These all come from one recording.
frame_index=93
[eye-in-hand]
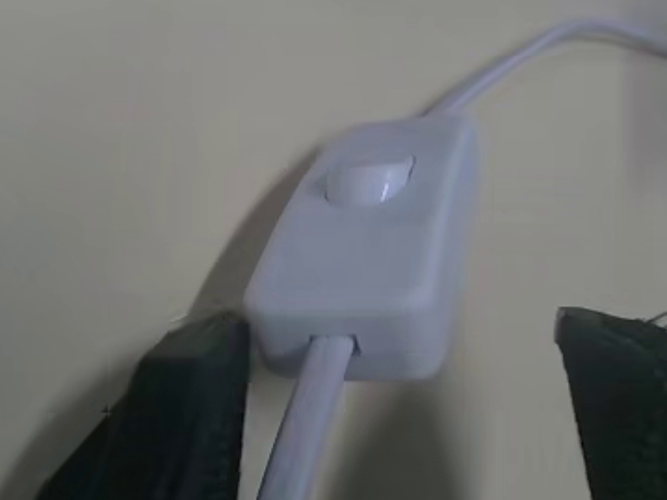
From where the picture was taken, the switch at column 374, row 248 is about 10.0cm away.
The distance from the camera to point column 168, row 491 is 6.5cm.
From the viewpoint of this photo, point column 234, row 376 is 8.9cm away.
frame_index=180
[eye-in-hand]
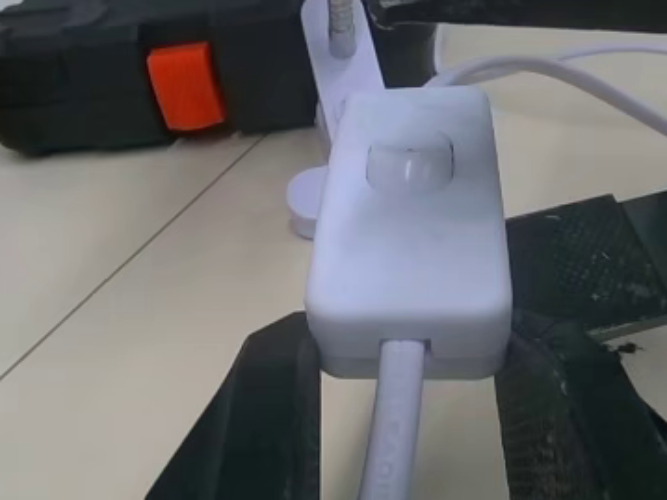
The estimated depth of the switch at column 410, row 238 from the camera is 9.3cm.
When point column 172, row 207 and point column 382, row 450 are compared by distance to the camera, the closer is point column 382, row 450.
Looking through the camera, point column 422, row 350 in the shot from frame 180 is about 8.8cm away.
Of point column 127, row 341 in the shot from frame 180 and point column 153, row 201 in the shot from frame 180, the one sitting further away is point column 153, row 201 in the shot from frame 180.
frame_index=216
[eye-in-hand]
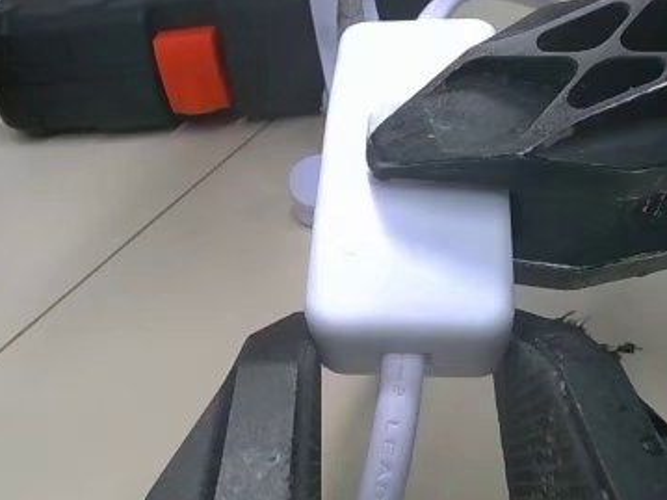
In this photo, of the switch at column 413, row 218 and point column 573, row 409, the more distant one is the switch at column 413, row 218.
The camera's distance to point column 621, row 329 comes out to 21.4cm.
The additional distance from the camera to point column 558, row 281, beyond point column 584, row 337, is 3.7cm.
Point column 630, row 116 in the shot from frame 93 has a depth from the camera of 22.1cm.
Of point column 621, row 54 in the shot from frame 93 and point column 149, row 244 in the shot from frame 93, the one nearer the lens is point column 149, row 244 in the shot from frame 93.
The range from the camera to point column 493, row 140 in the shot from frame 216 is 8.9cm.
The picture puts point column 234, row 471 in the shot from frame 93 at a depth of 8.7cm.
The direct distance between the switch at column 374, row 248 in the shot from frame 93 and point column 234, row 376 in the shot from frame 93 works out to 2.6cm.
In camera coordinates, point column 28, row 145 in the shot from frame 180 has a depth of 37.0cm.
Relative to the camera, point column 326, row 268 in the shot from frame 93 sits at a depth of 10.0cm.
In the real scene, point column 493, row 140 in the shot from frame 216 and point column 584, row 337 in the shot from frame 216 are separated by 2.6cm, point to point.
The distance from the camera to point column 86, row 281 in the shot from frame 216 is 27.7cm.
